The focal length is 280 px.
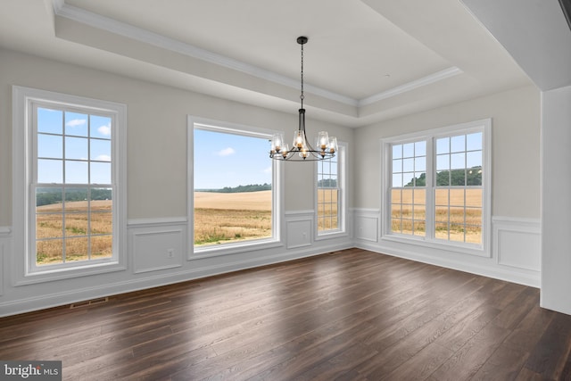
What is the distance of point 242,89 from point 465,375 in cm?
391

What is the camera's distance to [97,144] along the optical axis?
3453 millimetres

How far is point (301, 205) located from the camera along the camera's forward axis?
5.33m

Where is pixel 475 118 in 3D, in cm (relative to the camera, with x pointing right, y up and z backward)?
(299, 114, -434)

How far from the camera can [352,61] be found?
12.5 ft

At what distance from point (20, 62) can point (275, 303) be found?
3.79 metres

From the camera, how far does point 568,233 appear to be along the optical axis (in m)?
2.91

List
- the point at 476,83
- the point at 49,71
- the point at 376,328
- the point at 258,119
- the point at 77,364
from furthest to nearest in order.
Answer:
1. the point at 258,119
2. the point at 476,83
3. the point at 49,71
4. the point at 376,328
5. the point at 77,364

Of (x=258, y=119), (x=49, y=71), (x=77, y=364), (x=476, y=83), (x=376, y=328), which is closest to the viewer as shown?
(x=77, y=364)

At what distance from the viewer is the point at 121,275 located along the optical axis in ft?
11.4

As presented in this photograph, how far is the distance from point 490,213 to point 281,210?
328 centimetres

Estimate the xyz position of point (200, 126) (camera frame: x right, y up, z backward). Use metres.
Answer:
(-1.31, 0.99, -4.25)

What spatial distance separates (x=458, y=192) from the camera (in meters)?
4.66

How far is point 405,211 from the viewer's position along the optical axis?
5445 millimetres

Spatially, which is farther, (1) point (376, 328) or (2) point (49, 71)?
(2) point (49, 71)

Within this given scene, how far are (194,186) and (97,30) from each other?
7.10 feet

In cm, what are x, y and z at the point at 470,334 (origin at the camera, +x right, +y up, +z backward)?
(165, -128, -246)

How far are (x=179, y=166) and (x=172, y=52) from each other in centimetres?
148

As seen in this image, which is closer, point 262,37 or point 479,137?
point 262,37

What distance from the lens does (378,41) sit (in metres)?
3.29

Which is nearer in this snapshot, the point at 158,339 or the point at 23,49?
the point at 158,339

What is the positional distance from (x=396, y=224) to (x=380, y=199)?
59 cm

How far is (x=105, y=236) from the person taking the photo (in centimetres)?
350
